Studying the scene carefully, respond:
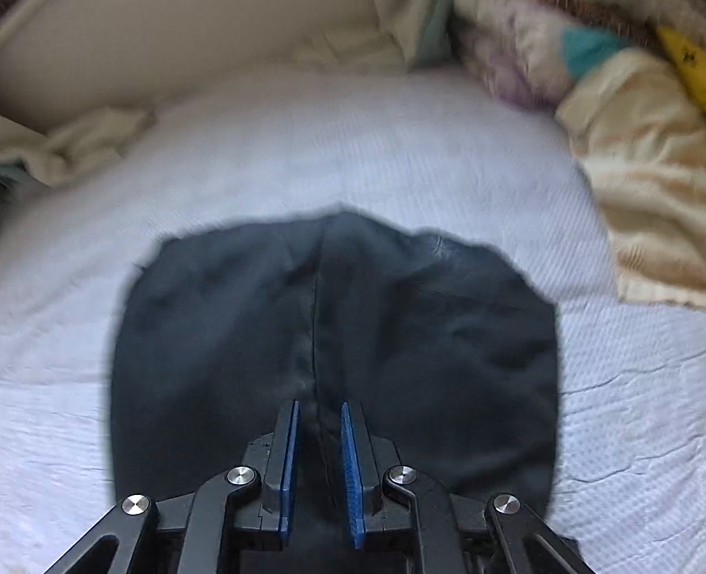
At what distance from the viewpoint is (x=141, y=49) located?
568 millimetres

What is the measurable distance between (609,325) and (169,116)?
0.866 metres

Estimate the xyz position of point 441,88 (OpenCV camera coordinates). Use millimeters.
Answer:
(155, -334, 499)

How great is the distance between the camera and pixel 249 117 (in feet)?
1.797

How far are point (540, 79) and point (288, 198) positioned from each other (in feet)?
1.244

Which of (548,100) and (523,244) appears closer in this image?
(523,244)

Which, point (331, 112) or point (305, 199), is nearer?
point (305, 199)

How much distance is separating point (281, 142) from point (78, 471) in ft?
1.678

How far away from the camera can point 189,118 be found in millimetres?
612

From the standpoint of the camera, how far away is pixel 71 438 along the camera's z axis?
0.885 feet

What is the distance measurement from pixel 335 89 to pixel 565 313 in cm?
51.3

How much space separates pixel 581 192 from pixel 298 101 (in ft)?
1.546

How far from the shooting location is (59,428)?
0.918 feet

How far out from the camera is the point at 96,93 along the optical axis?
617 millimetres

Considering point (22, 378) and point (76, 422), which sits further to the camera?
point (22, 378)

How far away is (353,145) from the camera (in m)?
0.438

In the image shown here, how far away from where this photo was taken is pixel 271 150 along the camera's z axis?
1.545 feet

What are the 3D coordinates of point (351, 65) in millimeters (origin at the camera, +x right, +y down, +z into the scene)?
(9, -442, 588)

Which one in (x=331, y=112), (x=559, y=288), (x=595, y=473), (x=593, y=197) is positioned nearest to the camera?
(x=595, y=473)

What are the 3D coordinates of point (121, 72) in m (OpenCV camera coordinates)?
(-0.551, -0.565, 0.599)

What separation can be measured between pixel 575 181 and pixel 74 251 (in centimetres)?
76.2

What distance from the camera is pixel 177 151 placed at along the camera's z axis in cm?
54.0

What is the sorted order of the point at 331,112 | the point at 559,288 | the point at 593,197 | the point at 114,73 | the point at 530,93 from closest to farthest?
1. the point at 559,288
2. the point at 593,197
3. the point at 530,93
4. the point at 331,112
5. the point at 114,73
